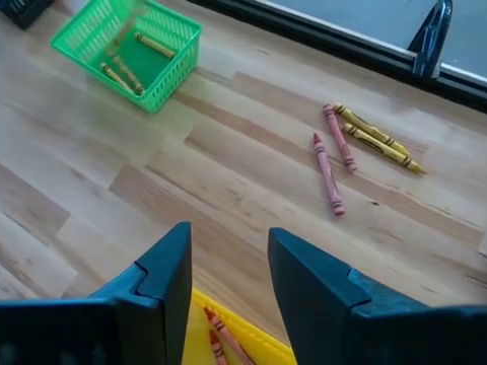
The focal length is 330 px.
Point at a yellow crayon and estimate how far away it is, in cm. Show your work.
Location: (350, 130)
Edge pixels: (344, 126), (425, 172)
Span in pixels = sqrt((425 - 344)^2 + (172 - 126)^2) = 93 px
True span ≈ 9.1 cm
Depth = focal length * true span / span in pixels = 330 * 9.1 / 93 = 32.3 cm
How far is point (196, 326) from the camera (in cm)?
30.9
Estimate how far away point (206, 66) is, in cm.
41.2
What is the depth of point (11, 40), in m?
0.48
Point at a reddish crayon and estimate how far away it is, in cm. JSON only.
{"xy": [330, 184], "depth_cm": 33.4}
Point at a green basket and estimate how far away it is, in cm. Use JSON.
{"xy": [82, 40], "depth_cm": 41.0}
